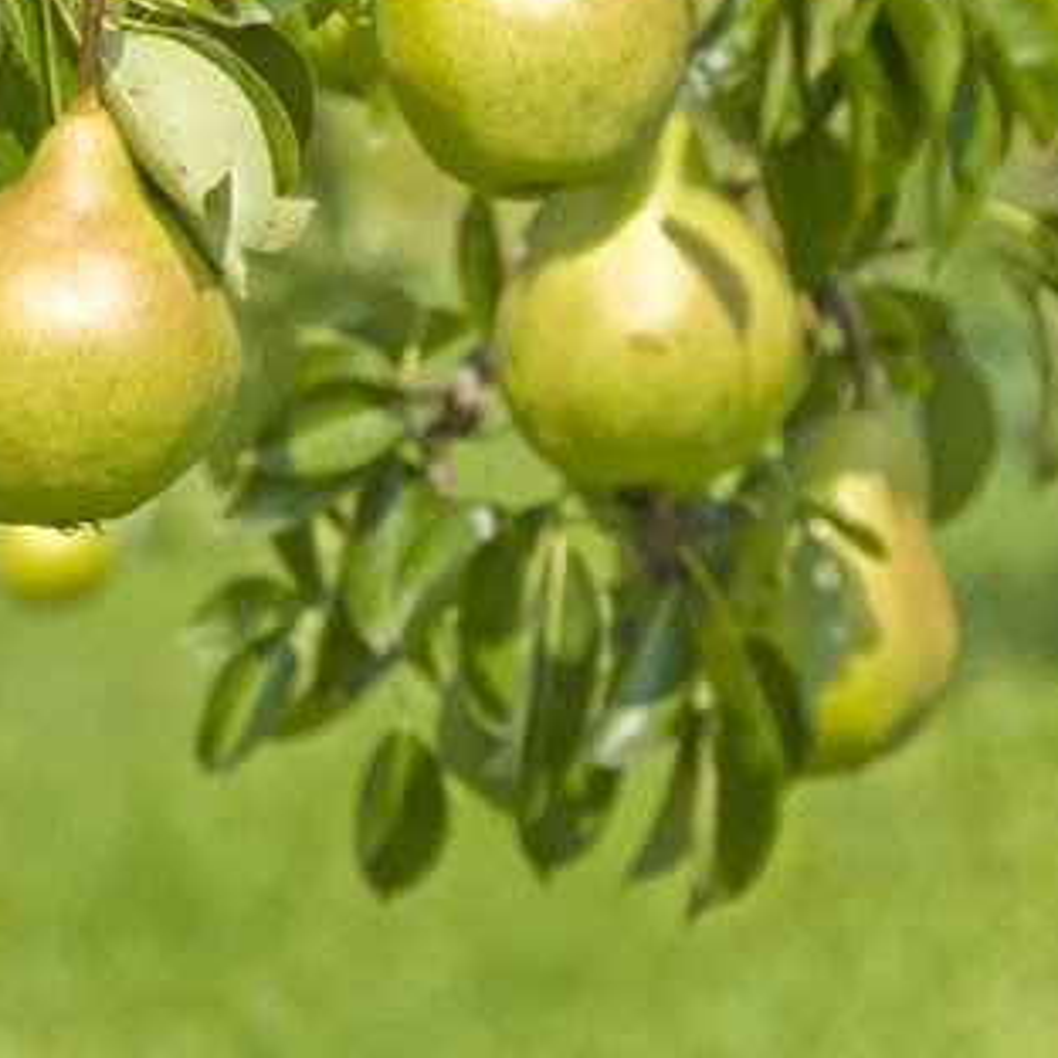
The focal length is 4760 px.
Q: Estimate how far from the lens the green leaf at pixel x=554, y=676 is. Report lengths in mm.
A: roughly 1335 millimeters
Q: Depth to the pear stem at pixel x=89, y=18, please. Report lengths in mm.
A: roughly 961 millimeters
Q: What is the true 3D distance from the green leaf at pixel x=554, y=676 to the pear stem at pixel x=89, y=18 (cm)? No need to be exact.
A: roughly 42 centimeters
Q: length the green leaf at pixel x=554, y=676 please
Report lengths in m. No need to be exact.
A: roughly 0.08 meters
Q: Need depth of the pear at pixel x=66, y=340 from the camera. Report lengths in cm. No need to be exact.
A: roughly 97 centimeters
